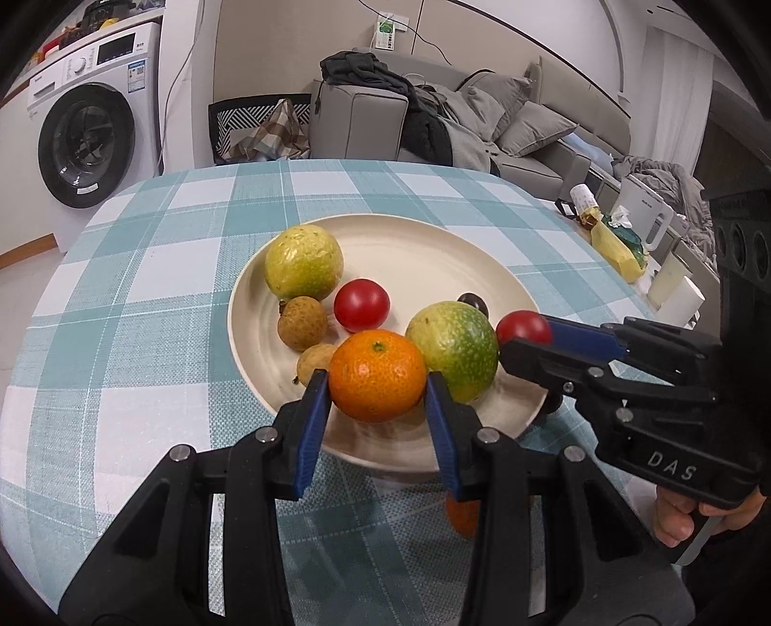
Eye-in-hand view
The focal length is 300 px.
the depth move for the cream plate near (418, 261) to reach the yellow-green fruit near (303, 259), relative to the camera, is closer
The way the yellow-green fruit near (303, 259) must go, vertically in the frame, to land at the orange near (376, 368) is down.
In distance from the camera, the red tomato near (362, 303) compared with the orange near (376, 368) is farther.
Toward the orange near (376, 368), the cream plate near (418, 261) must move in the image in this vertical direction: down.
